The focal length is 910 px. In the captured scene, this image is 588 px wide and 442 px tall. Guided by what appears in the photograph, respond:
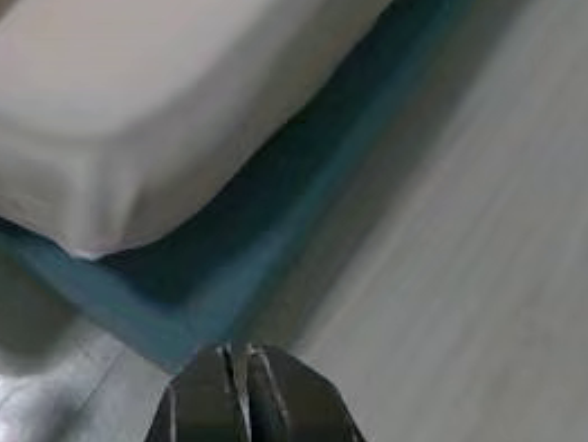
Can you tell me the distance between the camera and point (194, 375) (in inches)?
3.74

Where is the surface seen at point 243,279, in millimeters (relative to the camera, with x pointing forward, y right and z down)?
(535, -31, 35)

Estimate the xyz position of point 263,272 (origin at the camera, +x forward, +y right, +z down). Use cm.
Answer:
(54.4, -2.0, 3.1)

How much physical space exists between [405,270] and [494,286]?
72 millimetres

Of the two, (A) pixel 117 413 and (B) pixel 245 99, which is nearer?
(B) pixel 245 99

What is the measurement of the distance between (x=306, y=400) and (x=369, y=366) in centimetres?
64.0

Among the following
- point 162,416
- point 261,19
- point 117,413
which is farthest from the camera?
point 117,413

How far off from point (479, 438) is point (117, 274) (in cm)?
34.0

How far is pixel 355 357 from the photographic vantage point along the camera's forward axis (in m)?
0.72

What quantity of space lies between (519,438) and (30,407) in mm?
380

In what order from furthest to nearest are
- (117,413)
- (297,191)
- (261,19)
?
(117,413)
(297,191)
(261,19)

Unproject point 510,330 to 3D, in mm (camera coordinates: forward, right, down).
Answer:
(745, 166, 88)

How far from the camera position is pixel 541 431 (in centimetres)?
72.4

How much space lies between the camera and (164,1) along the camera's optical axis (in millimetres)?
366

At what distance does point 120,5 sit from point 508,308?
18.95 inches

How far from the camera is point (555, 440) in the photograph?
0.72 metres

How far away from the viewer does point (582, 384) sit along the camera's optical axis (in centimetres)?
74.0

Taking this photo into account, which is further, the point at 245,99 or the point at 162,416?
the point at 245,99

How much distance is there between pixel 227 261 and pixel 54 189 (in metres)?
0.17

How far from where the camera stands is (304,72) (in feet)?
1.46

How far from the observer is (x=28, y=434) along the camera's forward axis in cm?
69.7

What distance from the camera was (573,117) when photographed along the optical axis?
2.675 ft
